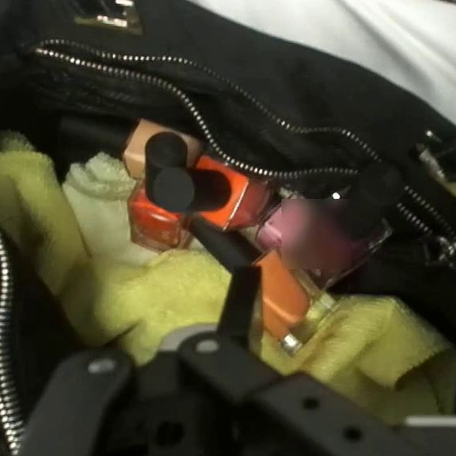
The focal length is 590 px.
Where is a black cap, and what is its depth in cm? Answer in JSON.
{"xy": [370, 198], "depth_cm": 21.9}
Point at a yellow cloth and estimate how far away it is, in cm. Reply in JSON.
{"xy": [377, 356], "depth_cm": 27.1}
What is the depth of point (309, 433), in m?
0.085
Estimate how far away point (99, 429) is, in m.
0.092
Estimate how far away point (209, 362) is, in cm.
11.0
